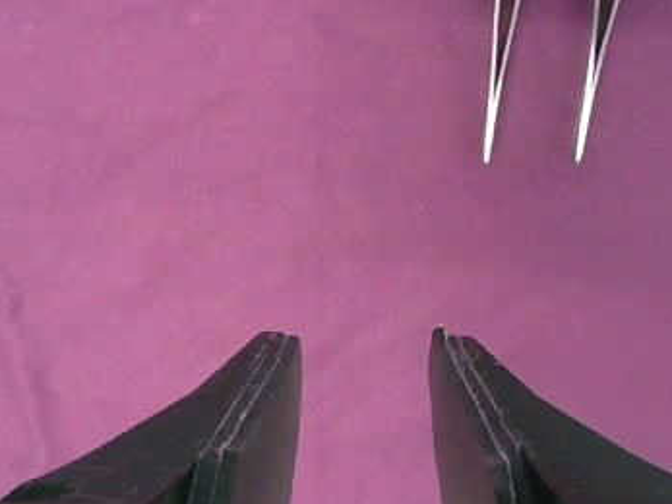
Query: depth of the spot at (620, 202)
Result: 24.7 centimetres, roughly.
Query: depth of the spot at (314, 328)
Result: 29.0 centimetres, roughly.
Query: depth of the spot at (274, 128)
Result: 24.8 centimetres, roughly.
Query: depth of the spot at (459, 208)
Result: 25.5 centimetres, roughly.
